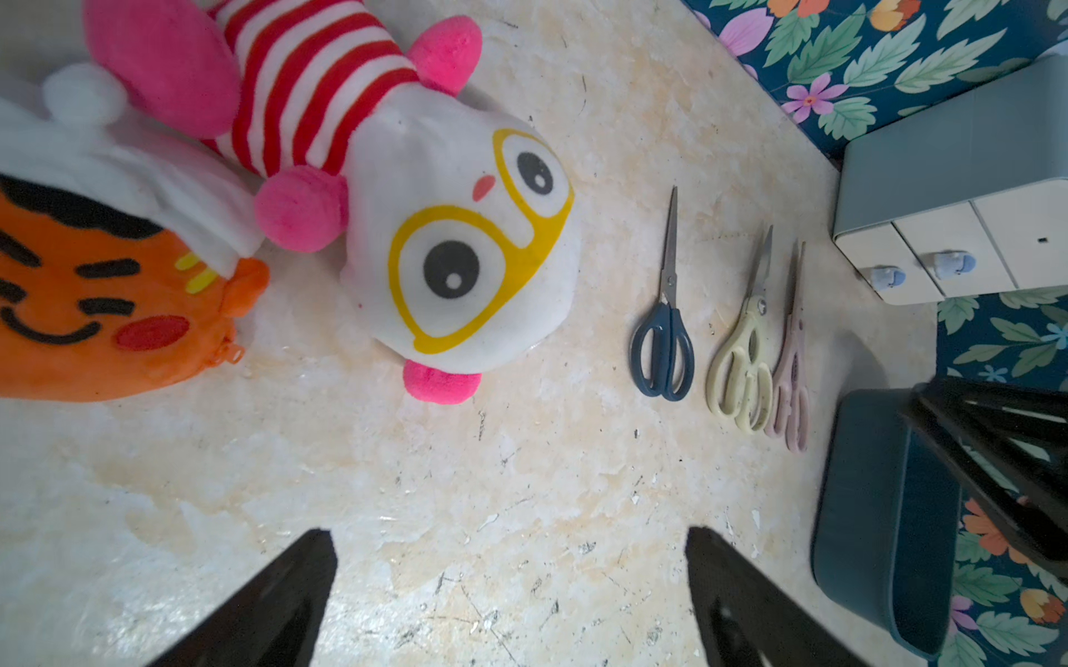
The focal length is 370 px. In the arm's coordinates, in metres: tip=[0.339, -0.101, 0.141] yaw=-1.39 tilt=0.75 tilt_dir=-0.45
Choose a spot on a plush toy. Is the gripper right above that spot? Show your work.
Plush toy: pixel (131, 237)
Where the gripper would land: (404, 459)
Offset right in the image ≈ -0.099 m
Offset up in the image ≈ 0.082 m
Image right, in the arm's axes = (cos(yaw), sin(yaw)) = (cos(-1.39), sin(-1.39)) = (0.180, -0.984)
Image up, in the arm's axes = (-sin(yaw), cos(yaw)) = (0.984, 0.180)
Move = offset right * image right + offset up * image up = -0.099 * (0.180, -0.984) + 0.082 * (0.984, 0.180) = (0.063, 0.112) m
New position = tip + move = (0.339, -0.101) + (0.063, 0.112) = (0.402, 0.011) m
Distance to move = sqrt(0.063^2 + 0.112^2) = 0.129 m
Lined up (within 0.02 m)? 0.129 >= 0.02, so no
